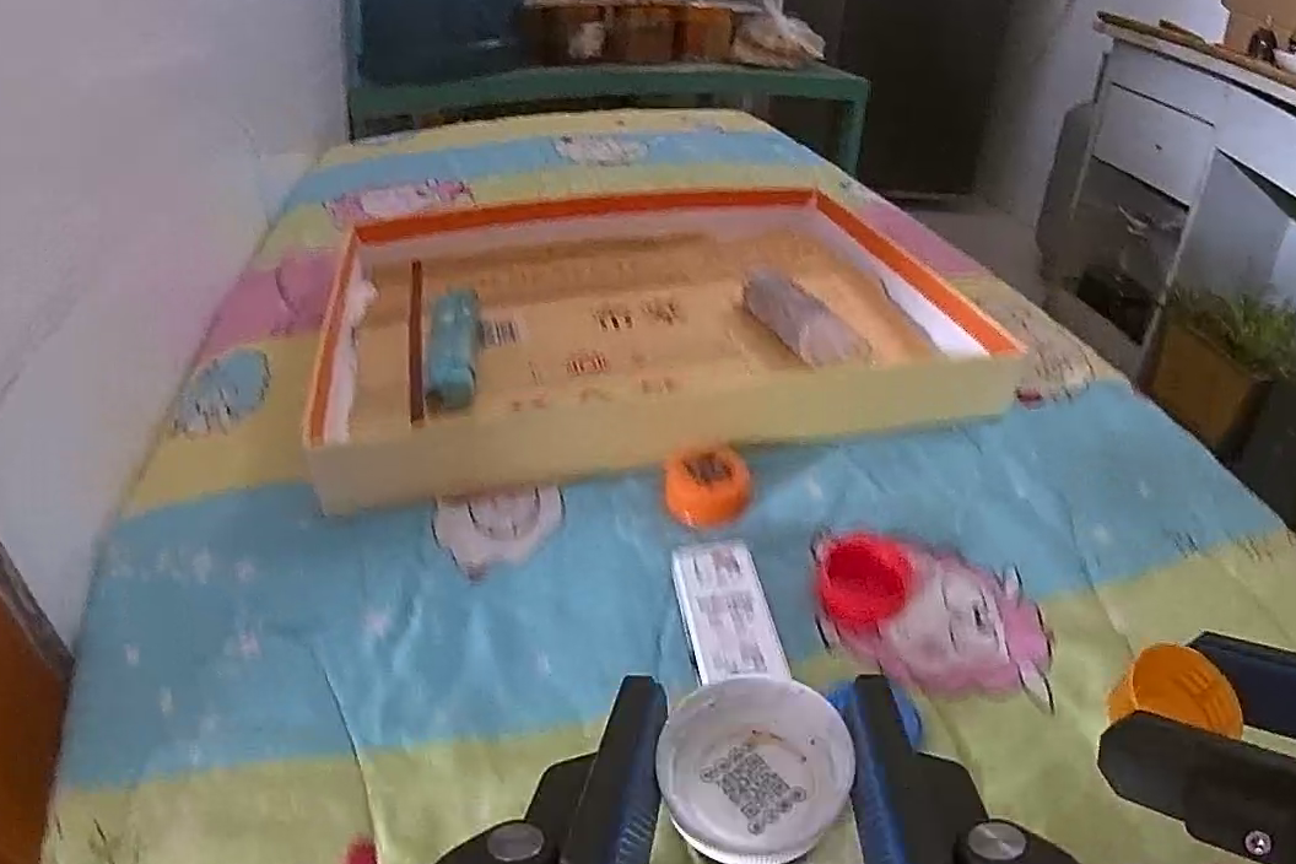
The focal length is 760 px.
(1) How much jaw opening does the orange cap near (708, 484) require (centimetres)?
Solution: Roughly 3.0 cm.
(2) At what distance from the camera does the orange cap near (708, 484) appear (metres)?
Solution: About 0.260 m.
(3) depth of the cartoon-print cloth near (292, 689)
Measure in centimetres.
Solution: 18.6 cm from the camera.
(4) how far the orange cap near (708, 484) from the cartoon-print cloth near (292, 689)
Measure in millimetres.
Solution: Looks like 153 mm.
